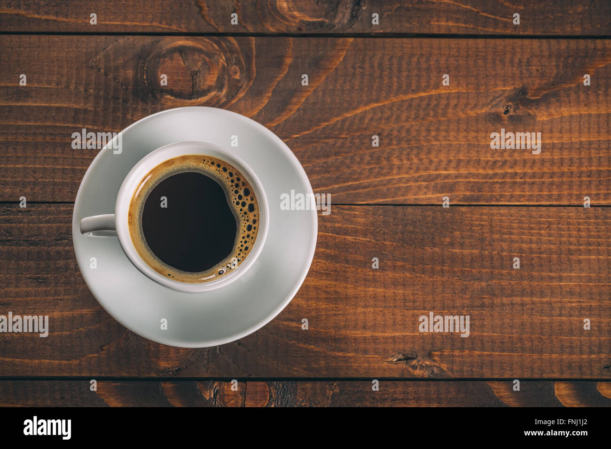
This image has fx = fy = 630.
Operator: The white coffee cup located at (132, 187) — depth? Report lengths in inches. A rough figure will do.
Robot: 14 inches.
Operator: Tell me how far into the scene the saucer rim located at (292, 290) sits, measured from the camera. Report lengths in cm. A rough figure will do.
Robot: Looks like 37 centimeters.
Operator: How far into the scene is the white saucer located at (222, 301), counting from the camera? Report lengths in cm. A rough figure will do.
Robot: 38 centimeters from the camera.
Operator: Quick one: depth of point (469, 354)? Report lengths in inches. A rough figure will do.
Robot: Depth: 16 inches.
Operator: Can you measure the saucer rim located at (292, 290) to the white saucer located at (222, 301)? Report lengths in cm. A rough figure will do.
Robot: Approximately 4 centimeters.
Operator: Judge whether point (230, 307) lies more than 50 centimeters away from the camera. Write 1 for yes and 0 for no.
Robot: 0
